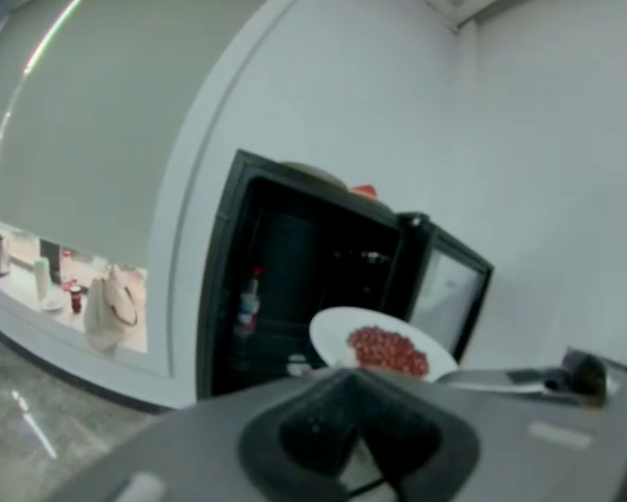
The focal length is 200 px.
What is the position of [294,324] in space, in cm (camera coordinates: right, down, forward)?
(-7.1, 25.2, 66.0)

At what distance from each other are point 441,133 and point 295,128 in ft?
2.260

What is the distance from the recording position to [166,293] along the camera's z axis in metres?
0.630

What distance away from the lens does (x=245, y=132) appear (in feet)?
2.098

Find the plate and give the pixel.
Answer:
(381, 344)

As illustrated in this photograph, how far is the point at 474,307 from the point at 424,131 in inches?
30.92

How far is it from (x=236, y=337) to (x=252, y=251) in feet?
0.898

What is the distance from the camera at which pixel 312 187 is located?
335 mm

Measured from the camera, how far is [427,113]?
2.444 feet

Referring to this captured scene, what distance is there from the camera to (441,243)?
363 millimetres

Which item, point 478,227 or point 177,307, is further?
point 177,307

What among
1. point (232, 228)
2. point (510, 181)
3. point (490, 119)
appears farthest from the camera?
point (490, 119)

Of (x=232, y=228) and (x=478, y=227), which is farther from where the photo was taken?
(x=478, y=227)

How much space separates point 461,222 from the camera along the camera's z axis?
24.74 inches

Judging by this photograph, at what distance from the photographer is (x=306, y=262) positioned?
0.652 metres

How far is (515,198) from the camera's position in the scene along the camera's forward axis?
0.440 m

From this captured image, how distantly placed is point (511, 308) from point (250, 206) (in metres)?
0.750

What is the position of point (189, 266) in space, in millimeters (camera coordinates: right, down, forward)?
(-431, 47, 652)
